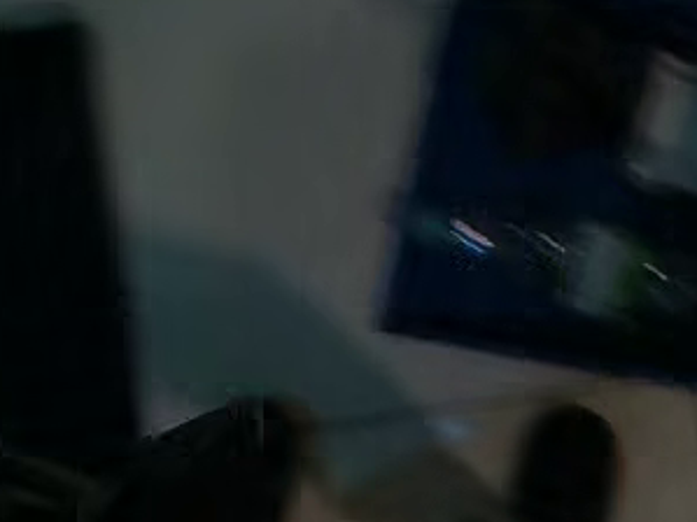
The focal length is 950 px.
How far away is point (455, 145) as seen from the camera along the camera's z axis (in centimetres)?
63.9

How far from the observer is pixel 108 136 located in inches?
29.49

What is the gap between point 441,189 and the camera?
0.640 m

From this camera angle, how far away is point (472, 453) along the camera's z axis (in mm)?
638

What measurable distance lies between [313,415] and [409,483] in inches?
3.22

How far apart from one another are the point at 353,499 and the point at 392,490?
29 millimetres

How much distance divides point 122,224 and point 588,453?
376 mm

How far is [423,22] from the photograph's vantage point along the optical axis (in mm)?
656

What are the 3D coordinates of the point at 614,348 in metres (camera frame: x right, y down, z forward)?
(0.175, 0.058, 0.606)

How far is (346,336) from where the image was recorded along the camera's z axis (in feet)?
2.172

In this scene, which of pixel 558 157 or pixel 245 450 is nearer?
pixel 245 450

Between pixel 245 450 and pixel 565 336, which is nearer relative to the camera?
pixel 245 450

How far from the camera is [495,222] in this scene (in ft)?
2.058

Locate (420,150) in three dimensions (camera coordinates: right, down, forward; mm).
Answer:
(51, -75, 647)

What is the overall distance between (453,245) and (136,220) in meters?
0.242

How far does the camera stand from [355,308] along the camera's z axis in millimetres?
659

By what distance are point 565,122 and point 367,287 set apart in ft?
0.578

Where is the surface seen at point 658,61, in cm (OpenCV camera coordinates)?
(20.1, -12.9, 59.4)

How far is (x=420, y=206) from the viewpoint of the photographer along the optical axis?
0.646m

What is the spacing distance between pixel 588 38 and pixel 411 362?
0.246m

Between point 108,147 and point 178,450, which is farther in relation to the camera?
point 108,147
